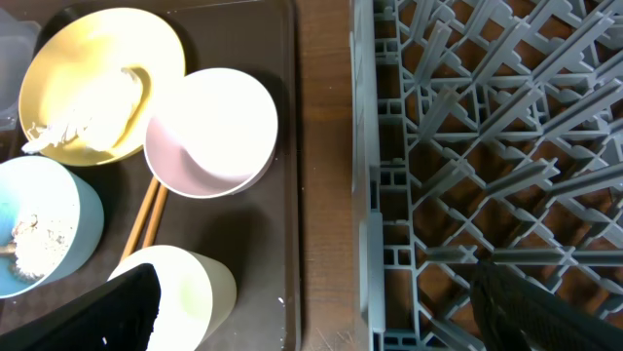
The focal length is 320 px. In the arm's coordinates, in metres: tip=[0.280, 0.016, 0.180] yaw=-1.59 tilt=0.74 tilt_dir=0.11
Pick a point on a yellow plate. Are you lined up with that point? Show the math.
Yellow plate: at (120, 38)
Going straight down, the gripper lands at: (332, 278)
Error right in the picture ≈ -0.237 m
Error up in the picture ≈ 0.256 m
Picture right, in the arm's axes = (cos(yaw), sin(yaw)) = (cos(-1.59), sin(-1.59)) = (-0.019, -1.000)
Picture up, in the arm's axes = (-sin(yaw), cos(yaw)) = (1.000, -0.019)
Move = error right × picture right + error up × picture up = -0.237 × (-0.019, -1.000) + 0.256 × (1.000, -0.019) = (0.261, 0.232) m
New position = tip + move = (0.280, 0.016) + (0.261, 0.232) = (0.541, 0.248) m
Distance to move = √(0.261² + 0.232²) = 0.349 m
Lined up (within 0.02 m)? 0.349 ≥ 0.02, so no
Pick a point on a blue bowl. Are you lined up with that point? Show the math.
Blue bowl: at (40, 186)
Going straight down, the gripper lands at: (332, 278)
Error right in the picture ≈ -0.277 m
Error up in the picture ≈ 0.080 m
Picture right, in the arm's axes = (cos(yaw), sin(yaw)) = (cos(-1.59), sin(-1.59)) = (-0.019, -1.000)
Picture up, in the arm's axes = (-sin(yaw), cos(yaw)) = (1.000, -0.019)
Move = error right × picture right + error up × picture up = -0.277 × (-0.019, -1.000) + 0.080 × (1.000, -0.019) = (0.085, 0.275) m
New position = tip + move = (0.280, 0.016) + (0.085, 0.275) = (0.365, 0.291) m
Distance to move = √(0.085² + 0.275²) = 0.288 m
Lined up (within 0.02 m)? 0.288 ≥ 0.02, so no
